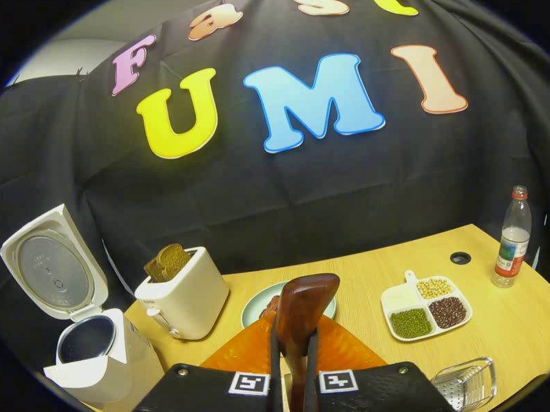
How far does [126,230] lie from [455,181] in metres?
1.219

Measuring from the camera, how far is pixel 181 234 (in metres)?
0.730

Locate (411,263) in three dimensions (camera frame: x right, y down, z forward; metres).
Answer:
(0.339, 0.158, 0.460)

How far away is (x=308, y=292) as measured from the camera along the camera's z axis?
0.290 ft

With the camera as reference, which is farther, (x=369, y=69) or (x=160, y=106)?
(x=160, y=106)

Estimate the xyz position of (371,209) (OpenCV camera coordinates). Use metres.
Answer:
(0.279, 0.009, 0.599)

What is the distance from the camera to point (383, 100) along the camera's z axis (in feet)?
1.660

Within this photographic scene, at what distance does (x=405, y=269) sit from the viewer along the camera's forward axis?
445 mm

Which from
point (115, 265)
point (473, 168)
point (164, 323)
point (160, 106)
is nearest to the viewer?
point (164, 323)

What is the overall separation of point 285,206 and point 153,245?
54.9 cm

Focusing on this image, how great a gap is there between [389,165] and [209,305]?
0.632 meters

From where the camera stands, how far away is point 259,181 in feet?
2.095

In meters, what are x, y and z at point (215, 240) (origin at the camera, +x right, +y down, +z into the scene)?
(-0.202, 0.128, 0.715)

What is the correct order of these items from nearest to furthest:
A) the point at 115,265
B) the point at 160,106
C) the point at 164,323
the point at 164,323 → the point at 160,106 → the point at 115,265

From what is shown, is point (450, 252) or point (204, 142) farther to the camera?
point (204, 142)

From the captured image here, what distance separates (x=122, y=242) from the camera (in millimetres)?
791

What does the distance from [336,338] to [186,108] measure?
0.755m

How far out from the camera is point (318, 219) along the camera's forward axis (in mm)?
639

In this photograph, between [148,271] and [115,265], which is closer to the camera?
[148,271]

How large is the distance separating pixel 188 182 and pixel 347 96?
56.1 cm

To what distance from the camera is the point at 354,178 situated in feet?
1.923

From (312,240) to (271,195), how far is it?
0.197 m

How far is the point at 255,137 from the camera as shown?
608mm
